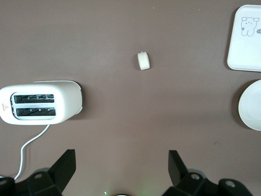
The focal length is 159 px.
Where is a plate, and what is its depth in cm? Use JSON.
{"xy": [250, 106], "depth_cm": 60.5}
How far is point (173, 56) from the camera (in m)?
0.592
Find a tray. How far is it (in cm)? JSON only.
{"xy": [247, 38], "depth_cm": 56.7}
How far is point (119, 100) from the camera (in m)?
0.628
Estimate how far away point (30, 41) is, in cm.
60.5
